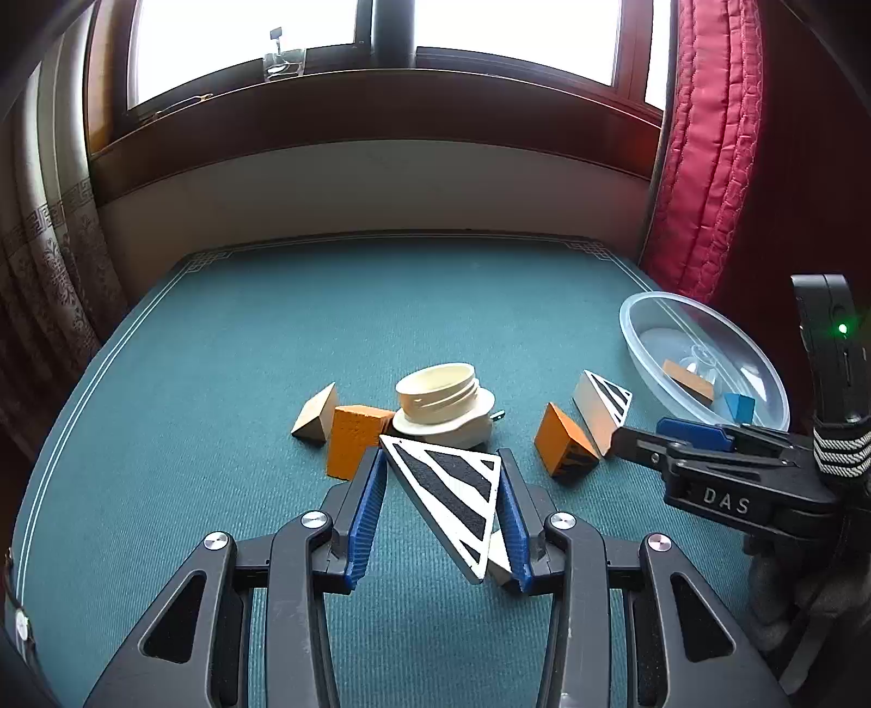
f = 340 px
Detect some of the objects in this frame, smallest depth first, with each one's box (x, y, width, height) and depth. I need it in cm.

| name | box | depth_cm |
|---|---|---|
| orange block | [534, 402, 65, 75] | 18.2 |
| cream plastic jar lid | [396, 363, 83, 62] | 18.9 |
| orange block | [327, 405, 67, 75] | 19.1 |
| natural wood triangular block | [291, 382, 47, 61] | 19.8 |
| natural wood triangular block | [573, 370, 60, 86] | 20.7 |
| brown wooden block | [663, 359, 51, 47] | 24.0 |

